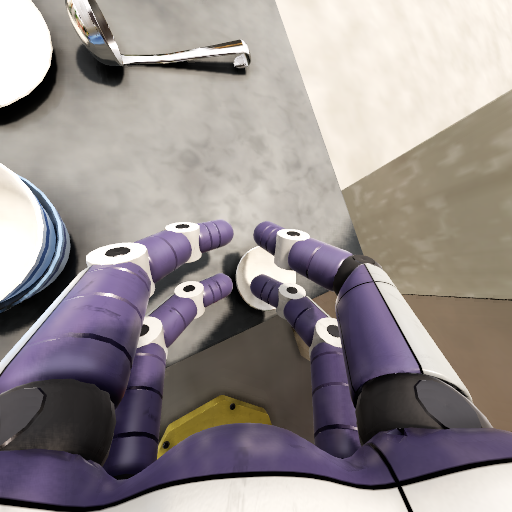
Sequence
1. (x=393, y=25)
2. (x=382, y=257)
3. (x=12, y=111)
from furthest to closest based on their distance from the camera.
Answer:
(x=393, y=25)
(x=382, y=257)
(x=12, y=111)

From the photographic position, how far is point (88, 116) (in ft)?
0.716

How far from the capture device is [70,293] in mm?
75

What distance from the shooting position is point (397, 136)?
1551 millimetres

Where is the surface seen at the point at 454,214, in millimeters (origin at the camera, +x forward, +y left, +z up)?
(325, -327, 68)

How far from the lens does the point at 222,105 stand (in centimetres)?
27.4

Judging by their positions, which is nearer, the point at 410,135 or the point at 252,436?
the point at 252,436

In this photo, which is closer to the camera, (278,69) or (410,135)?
(278,69)

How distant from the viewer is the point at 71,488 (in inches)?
1.33

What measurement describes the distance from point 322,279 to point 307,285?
0.161 meters

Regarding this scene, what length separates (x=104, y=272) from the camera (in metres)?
0.087

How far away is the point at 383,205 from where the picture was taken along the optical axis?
425mm

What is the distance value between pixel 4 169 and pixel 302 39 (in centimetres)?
192.8

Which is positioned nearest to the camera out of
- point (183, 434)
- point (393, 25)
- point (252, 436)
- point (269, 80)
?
point (252, 436)

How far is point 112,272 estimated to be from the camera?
0.288ft

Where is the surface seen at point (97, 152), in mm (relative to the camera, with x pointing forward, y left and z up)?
(217, 174, 114)

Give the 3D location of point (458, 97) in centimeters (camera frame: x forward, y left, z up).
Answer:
(194.2, -199.0, 155.7)

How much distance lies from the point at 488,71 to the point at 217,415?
417.6cm

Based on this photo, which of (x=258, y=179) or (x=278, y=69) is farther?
(x=278, y=69)

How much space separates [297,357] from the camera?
3.416ft

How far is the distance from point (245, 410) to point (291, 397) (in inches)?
10.26

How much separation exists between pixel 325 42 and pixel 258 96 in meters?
1.780

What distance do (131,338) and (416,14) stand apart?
333.8 cm
